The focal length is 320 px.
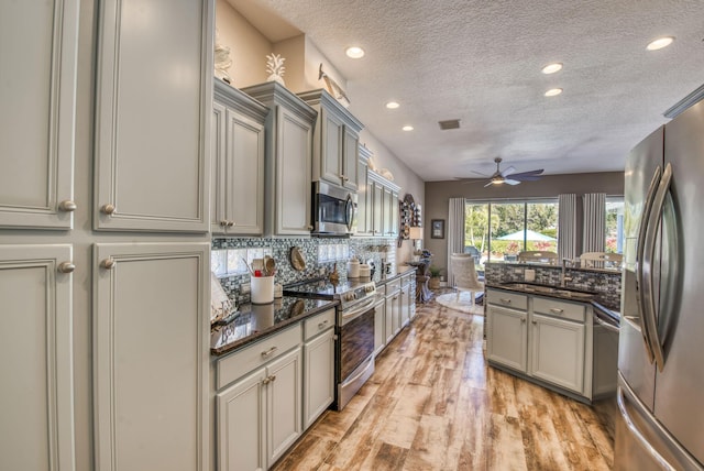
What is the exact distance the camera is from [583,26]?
230 cm

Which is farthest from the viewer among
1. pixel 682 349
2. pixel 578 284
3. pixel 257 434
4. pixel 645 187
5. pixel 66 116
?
pixel 578 284

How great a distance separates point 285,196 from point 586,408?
9.41 feet

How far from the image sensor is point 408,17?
2246 mm

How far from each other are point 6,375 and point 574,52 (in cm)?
374

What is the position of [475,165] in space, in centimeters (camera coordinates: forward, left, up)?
(675, -263, 149)

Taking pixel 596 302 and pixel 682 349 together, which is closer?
pixel 682 349

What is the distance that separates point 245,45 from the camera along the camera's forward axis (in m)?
2.38

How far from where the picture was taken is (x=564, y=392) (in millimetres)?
2699

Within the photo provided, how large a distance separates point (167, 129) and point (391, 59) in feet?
7.44

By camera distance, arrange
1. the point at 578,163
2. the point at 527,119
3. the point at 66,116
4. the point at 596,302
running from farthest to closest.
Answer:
1. the point at 578,163
2. the point at 527,119
3. the point at 596,302
4. the point at 66,116

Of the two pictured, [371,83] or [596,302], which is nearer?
[596,302]

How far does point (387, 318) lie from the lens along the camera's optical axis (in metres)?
3.75

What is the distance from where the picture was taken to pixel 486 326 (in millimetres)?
3395

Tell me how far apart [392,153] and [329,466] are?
5.01 metres

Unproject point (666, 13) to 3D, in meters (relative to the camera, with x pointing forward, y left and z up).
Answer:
(2.16, -2.13, 1.51)

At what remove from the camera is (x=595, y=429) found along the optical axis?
2.26 m

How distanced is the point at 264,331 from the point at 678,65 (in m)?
4.05

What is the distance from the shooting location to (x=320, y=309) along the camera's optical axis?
214cm

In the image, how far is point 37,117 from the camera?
798mm

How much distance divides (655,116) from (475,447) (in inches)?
178

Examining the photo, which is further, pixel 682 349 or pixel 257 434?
pixel 257 434

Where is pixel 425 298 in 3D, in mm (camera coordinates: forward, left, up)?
(6609, -1524, -1318)
